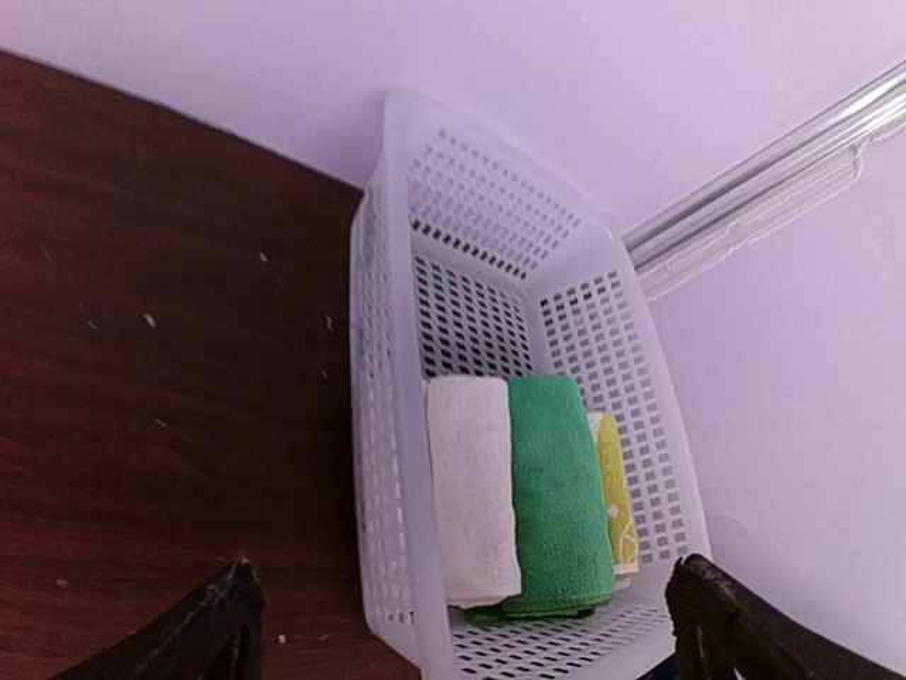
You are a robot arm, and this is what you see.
The gripper tips — how far from the cream-white terry towel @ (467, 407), in metres? Tell me briefly. About 0.18 meters from the cream-white terry towel.
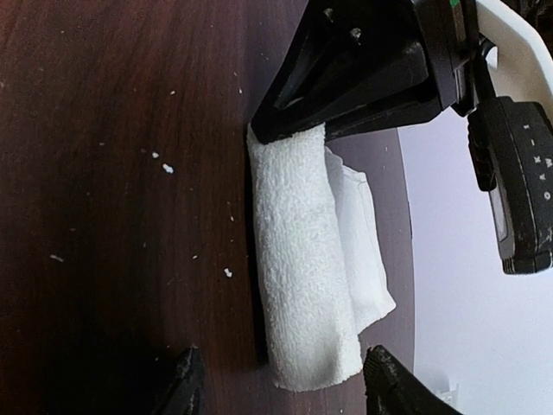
The gripper tips — how far from the cream-white terry towel @ (323, 291), in metres? Tell me briefly. About 0.03 meters from the cream-white terry towel @ (323, 291).
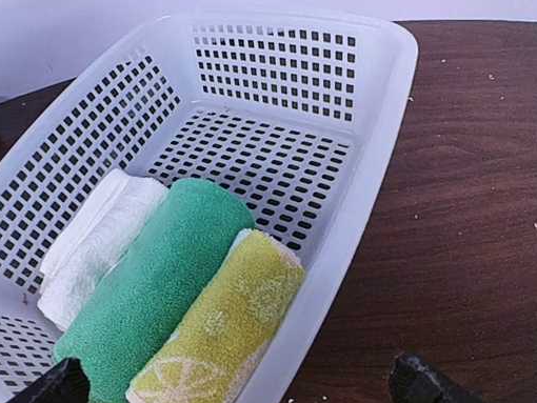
The gripper tips — how far from the cream-white terry towel @ (95, 256), in metres? Tell me briefly. About 0.18 meters from the cream-white terry towel @ (95, 256).
